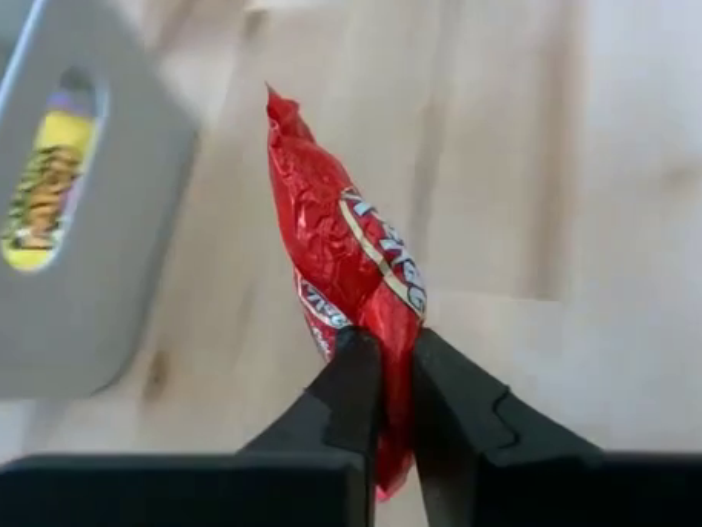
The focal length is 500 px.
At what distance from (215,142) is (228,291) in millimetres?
61

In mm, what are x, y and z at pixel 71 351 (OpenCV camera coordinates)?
(-82, 26, 145)

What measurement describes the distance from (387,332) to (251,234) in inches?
3.75

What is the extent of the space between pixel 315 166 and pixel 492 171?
7.9 cm

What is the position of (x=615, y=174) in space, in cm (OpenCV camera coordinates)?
(8.2, -2.8, 15.4)

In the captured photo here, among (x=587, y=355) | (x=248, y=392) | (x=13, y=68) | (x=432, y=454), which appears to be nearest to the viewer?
(x=432, y=454)

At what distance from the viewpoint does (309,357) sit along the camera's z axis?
16.0 cm

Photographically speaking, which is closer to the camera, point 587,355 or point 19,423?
point 587,355

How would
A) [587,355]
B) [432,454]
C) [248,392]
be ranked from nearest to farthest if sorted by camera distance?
[432,454]
[587,355]
[248,392]

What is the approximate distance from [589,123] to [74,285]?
16.5 cm

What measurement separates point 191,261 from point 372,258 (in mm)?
102

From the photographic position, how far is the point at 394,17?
7.50 inches

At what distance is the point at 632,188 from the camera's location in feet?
0.498

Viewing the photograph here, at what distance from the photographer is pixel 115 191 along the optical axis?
152mm

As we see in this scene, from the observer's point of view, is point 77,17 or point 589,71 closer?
point 77,17

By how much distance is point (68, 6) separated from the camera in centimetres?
12.5

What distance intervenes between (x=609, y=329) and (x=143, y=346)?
0.151m

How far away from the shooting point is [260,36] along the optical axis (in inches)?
8.01

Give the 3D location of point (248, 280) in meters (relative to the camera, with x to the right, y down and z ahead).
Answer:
(-0.036, 0.006, 0.173)

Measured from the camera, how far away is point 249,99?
195mm

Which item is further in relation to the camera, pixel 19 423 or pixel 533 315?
pixel 19 423

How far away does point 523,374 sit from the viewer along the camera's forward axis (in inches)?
5.68

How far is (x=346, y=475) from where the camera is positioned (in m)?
0.035
